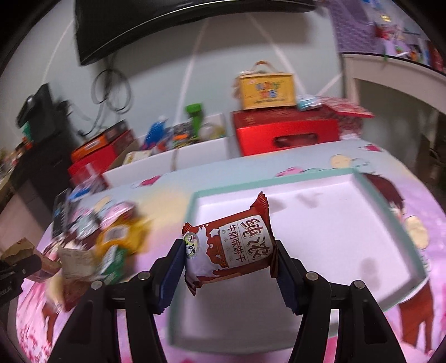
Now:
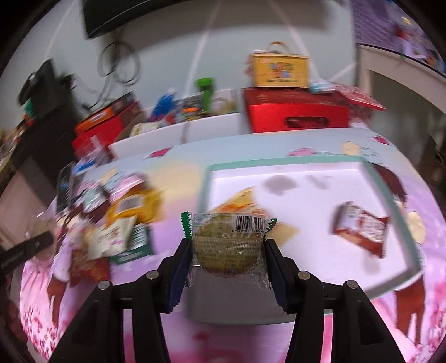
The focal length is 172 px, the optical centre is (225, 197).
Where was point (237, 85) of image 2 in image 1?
[225, 109]
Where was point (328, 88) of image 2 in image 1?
[316, 103]
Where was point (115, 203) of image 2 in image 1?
[103, 232]
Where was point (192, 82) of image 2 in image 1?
[182, 109]
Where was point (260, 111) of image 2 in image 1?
[248, 134]
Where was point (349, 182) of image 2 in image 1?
[342, 196]
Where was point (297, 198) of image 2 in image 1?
[286, 219]
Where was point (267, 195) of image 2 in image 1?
hidden
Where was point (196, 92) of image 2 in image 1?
[186, 119]
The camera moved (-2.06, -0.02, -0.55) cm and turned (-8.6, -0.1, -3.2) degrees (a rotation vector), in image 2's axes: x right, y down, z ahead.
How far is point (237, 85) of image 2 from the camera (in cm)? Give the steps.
Same point in image 1: (225, 109)
Lens distortion: too large to triangulate
Estimated depth ≈ 59.1 cm
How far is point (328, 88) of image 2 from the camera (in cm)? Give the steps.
Same point in image 1: (316, 103)
Lens distortion: too large to triangulate
Estimated depth ≈ 43.0 cm
